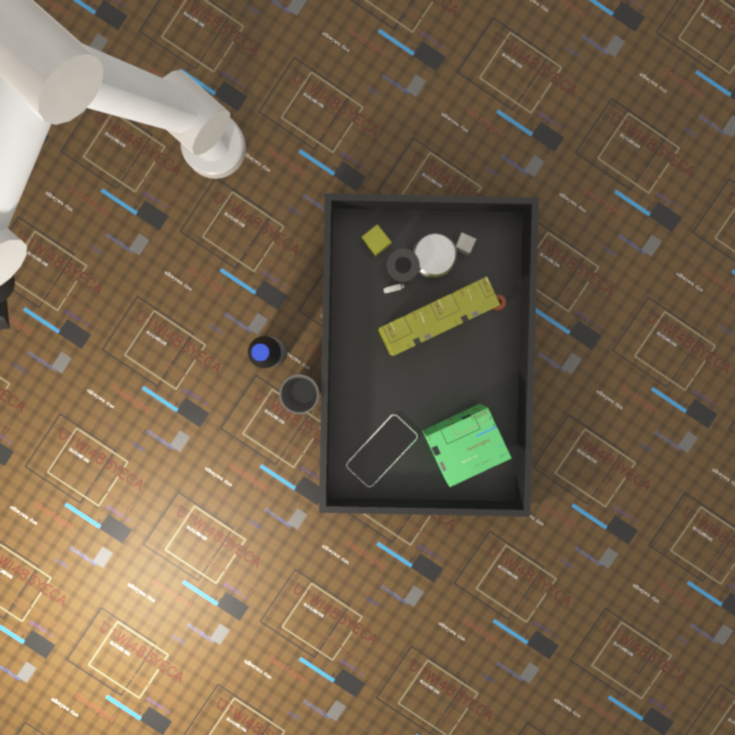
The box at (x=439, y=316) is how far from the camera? 114 centimeters from the camera.
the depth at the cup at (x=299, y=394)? 131 centimeters or so.
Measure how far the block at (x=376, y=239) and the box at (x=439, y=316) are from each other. Just about 23 centimeters.
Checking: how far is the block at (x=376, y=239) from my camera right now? It's roughly 127 centimeters from the lens.
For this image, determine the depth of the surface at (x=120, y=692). 133 centimeters or so.
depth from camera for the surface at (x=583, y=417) 131 centimeters from the camera.
